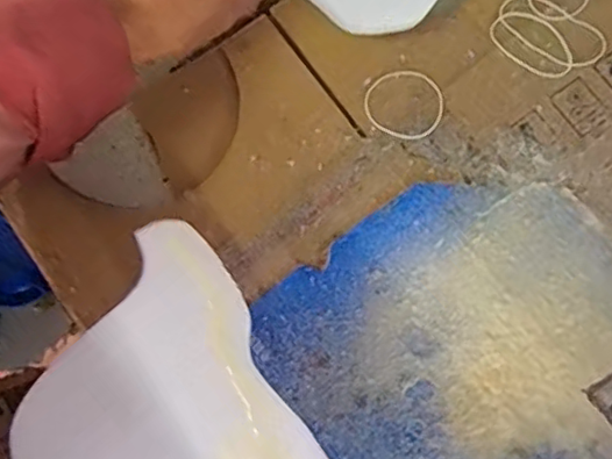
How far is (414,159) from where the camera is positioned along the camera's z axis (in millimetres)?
499

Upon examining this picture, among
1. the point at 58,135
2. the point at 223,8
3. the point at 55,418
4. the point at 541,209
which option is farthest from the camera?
the point at 541,209

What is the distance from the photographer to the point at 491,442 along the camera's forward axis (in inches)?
18.18

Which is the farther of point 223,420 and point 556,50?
point 556,50

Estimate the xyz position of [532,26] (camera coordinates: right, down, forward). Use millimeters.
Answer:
(171, -155, 526)

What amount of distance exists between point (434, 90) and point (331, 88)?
0.077 metres

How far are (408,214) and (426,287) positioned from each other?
0.053 meters

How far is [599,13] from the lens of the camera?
0.531 m

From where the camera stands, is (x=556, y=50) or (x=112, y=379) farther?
(x=556, y=50)

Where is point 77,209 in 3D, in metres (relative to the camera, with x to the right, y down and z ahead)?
(-0.159, -0.014, 0.464)

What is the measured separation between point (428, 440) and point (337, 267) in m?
0.129

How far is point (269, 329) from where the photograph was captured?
46.8 centimetres

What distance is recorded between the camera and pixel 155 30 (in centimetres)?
41.2

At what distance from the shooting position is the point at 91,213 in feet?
1.531

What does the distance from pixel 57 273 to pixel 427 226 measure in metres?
0.261

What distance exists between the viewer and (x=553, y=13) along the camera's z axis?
1.739ft

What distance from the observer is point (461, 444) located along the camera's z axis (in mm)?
460

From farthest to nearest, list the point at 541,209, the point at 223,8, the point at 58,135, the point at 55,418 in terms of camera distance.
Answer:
the point at 541,209 > the point at 223,8 > the point at 58,135 > the point at 55,418

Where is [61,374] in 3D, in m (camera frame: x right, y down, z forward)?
(-0.119, 0.071, 0.326)

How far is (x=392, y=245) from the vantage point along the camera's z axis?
0.483 m

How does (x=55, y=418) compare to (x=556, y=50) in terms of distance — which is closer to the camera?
(x=55, y=418)

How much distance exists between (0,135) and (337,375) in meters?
0.262

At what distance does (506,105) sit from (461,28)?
0.068 m
